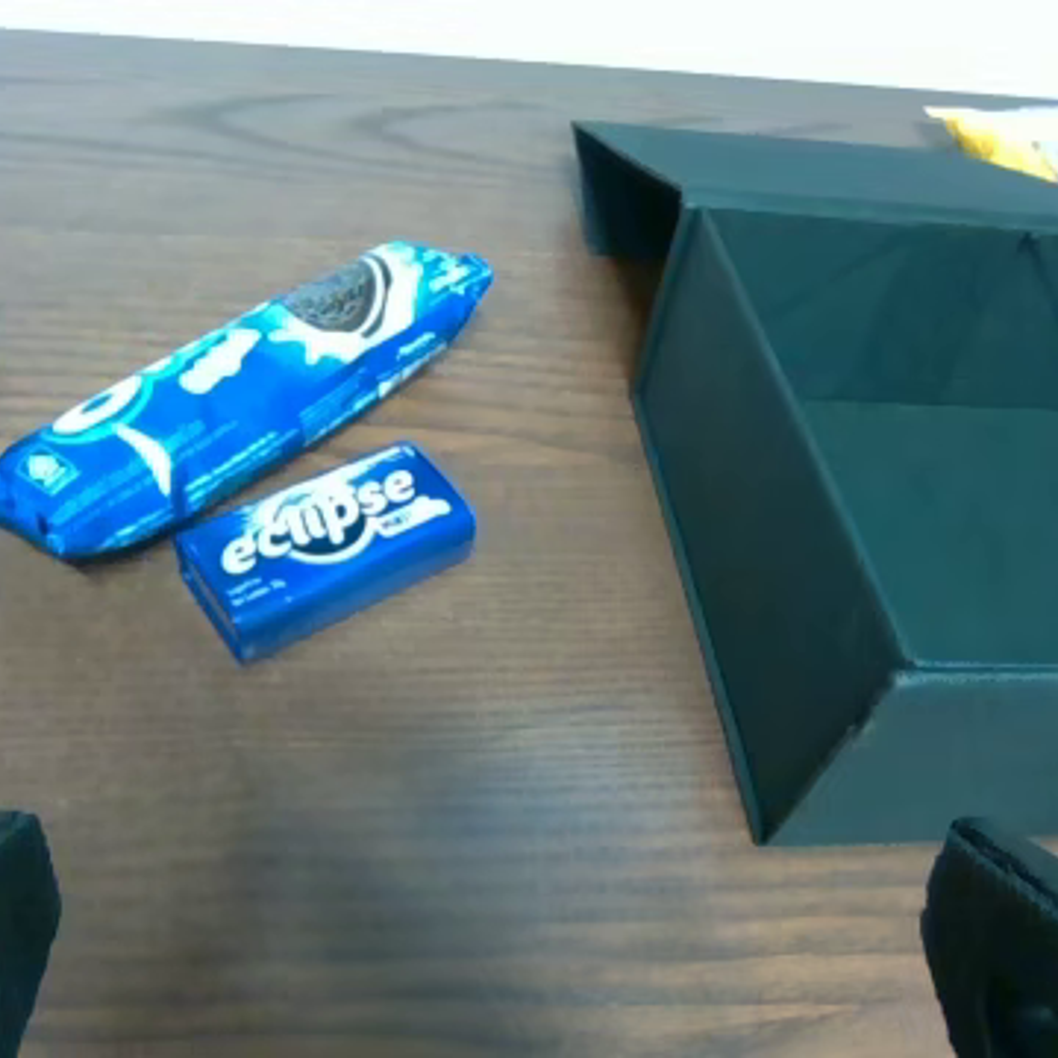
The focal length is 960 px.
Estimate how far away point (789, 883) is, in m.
0.236
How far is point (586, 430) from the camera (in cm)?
34.4
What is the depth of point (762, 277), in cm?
32.2
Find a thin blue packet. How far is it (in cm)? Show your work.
Pixel: (236, 401)
Endpoints: (201, 339), (275, 466)
Apparent size = sqrt((275 - 201)^2 + (466 - 339)^2) = 147 px
True size: about 4.3 cm
Distance from the camera = focal length * true size / apparent size = 960 * 4.3 / 147 = 28.1 cm
